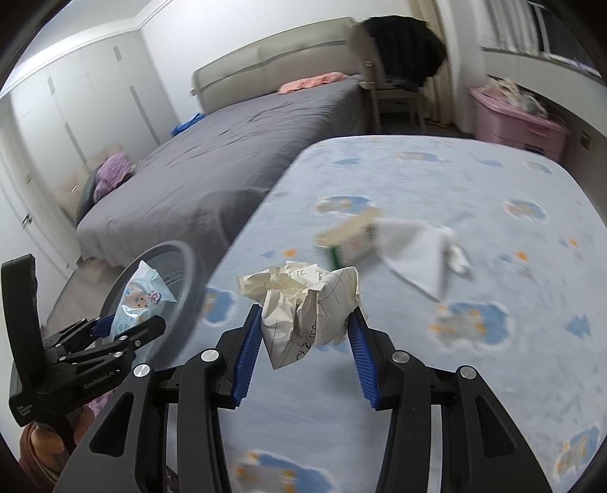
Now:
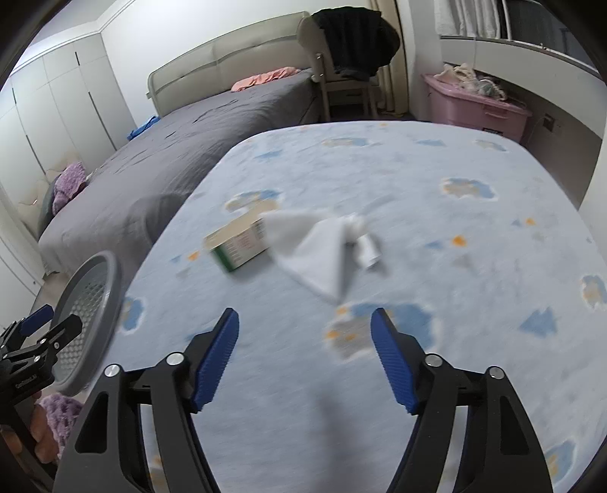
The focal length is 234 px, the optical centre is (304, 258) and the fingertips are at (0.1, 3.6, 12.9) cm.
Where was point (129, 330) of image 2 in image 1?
[216, 322]
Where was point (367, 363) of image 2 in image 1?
[464, 351]
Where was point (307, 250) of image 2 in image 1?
[413, 255]
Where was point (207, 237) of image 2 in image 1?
[317, 235]
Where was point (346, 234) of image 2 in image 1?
[444, 244]
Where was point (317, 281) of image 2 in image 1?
[422, 282]
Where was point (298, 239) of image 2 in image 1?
[403, 245]
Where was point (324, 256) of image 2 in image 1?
[428, 261]
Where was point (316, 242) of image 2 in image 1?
[421, 249]
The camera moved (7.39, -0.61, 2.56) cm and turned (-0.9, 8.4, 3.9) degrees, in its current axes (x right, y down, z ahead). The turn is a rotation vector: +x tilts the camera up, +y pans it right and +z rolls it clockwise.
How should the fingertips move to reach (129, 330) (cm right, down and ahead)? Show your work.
In image 1: (216, 322)
Lens distortion: too large to triangulate
Depth ≈ 21.0 cm
Right of the camera ≈ -20.7 cm
Down from the camera ≈ 8.4 cm
From the fingertips = (right, down, depth) - fingertips = (-20.7, 8.4, 21.0) - (0.1, 3.6, 12.9) = (-20.8, 4.8, 8.1) cm
Between the fingers? no
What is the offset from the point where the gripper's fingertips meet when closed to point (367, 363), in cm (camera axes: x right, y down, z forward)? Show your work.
In image 1: (464, 351)
Lens distortion: too large to triangulate
Depth ≈ 15.2 cm
Right of the camera ≈ 4.5 cm
Down from the camera ≈ 7.5 cm
From the fingertips = (right, down, depth) - fingertips = (4.5, 7.5, 15.2) - (0.1, 3.6, 12.9) = (4.4, 3.9, 2.3) cm
Between the fingers? no
